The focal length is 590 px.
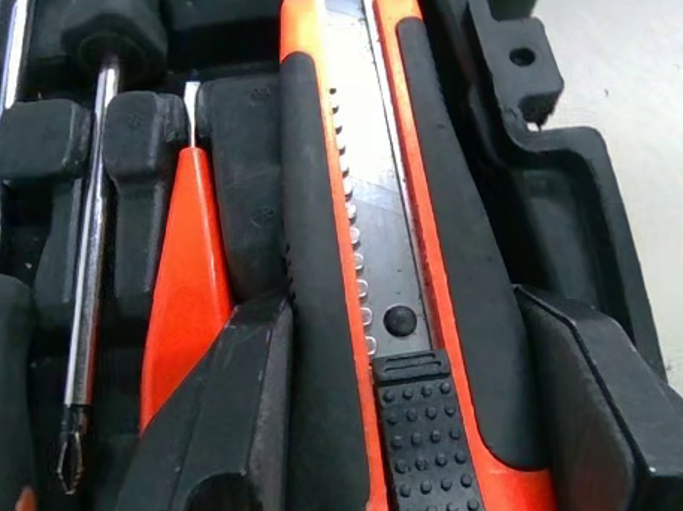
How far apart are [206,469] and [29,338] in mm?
54

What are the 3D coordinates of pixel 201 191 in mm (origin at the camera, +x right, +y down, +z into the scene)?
(-24, -11, 102)

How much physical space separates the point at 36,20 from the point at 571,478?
0.440ft

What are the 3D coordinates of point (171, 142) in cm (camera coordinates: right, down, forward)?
(-3.1, -2.0, 10.9)

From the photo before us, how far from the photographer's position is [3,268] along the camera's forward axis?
0.349 feet

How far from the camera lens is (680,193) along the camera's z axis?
11.9 cm

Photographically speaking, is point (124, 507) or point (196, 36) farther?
point (196, 36)

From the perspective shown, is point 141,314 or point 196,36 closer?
point 141,314

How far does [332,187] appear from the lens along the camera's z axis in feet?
0.344

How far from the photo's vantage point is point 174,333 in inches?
3.82

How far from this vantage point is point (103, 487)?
9.0 centimetres

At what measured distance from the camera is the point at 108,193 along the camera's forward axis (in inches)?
4.26

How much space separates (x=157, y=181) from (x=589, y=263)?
0.244 feet

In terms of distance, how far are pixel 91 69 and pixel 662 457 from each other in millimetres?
121

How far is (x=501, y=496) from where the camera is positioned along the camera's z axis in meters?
0.080

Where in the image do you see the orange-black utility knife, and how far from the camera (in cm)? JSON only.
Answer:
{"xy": [389, 351], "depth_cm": 9.5}

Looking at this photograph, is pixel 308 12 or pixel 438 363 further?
pixel 308 12

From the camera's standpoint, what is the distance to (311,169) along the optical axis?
10.6 centimetres

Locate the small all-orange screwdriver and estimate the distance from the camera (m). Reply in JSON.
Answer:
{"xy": [184, 290], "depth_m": 0.097}
